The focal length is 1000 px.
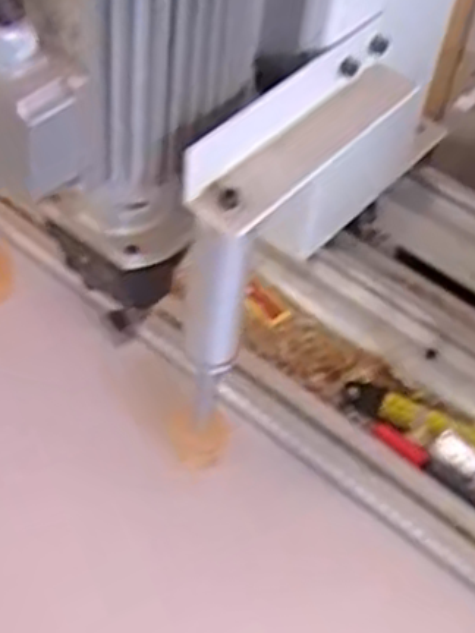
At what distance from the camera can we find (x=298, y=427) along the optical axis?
2.541 ft

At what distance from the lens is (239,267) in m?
0.57

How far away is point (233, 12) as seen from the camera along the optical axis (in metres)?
0.53

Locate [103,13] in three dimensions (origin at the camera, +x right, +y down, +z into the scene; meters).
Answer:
(-0.066, -0.149, 0.484)

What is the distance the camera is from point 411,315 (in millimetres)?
844

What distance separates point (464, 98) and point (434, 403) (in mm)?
370

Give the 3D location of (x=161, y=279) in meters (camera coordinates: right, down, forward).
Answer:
(-0.053, -0.026, 0.694)

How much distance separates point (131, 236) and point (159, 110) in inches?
5.17

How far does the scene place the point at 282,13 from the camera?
1.940ft

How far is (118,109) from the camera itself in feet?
1.76

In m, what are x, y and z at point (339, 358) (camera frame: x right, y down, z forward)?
(0.083, 0.034, 0.836)

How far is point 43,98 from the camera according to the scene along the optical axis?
513mm

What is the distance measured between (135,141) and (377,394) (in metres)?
0.33

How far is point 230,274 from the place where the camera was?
1.899 ft

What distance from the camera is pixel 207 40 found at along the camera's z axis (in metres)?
0.53

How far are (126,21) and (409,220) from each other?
1.587 ft

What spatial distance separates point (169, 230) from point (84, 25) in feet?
0.64
